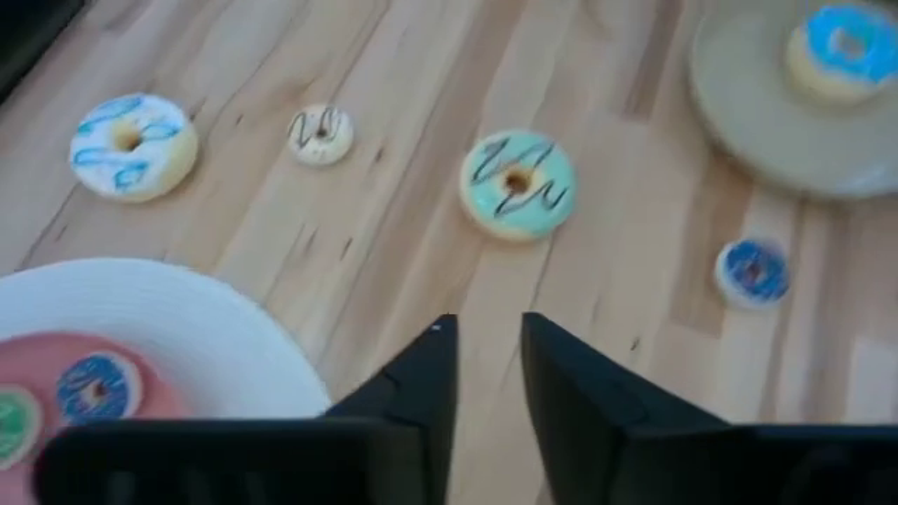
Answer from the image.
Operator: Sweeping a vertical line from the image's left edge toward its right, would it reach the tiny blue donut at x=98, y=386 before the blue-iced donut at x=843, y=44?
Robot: Yes
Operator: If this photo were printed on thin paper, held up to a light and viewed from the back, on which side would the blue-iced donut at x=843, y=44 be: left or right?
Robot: Left
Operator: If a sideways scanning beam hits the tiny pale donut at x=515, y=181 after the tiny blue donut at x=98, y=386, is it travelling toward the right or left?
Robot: Right
